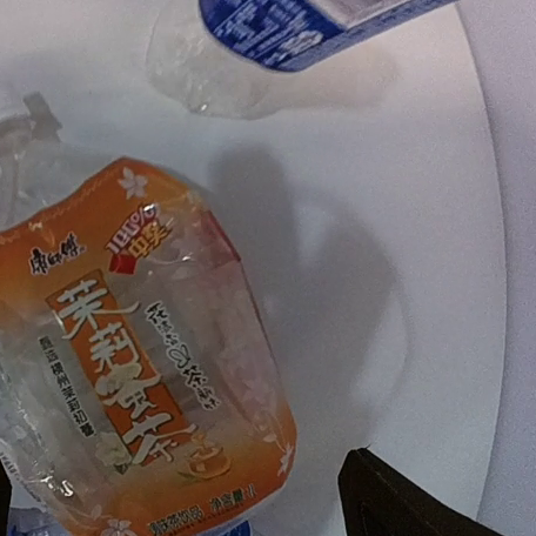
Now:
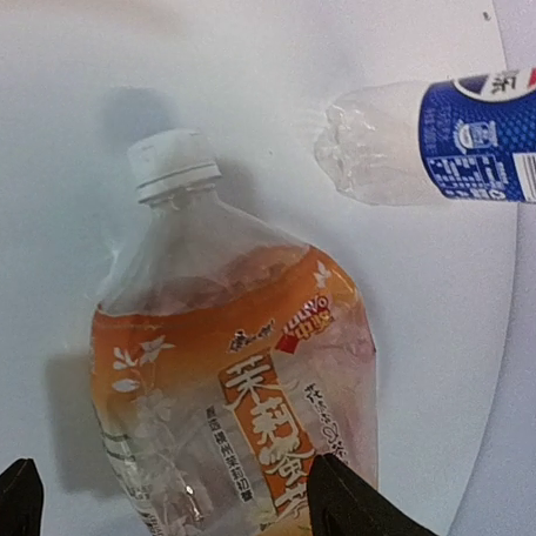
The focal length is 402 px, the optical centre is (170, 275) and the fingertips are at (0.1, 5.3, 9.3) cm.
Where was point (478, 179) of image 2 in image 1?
[275, 25]
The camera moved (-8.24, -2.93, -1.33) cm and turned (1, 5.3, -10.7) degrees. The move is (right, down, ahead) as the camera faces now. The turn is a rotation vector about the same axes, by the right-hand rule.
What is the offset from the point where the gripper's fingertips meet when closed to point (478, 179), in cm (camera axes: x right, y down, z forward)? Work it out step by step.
Match in image 1: (275, 25)
Lens distortion: too large to triangulate
Depth by eye ≈ 11.8 cm
Right of the camera ≈ 11.7 cm
Down from the camera ≈ -3.7 cm
From the fingertips = (right, down, depth) − fingertips = (11.7, -3.7, 11.8) − (0.1, 5.3, 9.3) = (11.6, -9.0, 2.5) cm
If I closed now, would that point be between the fingertips? no
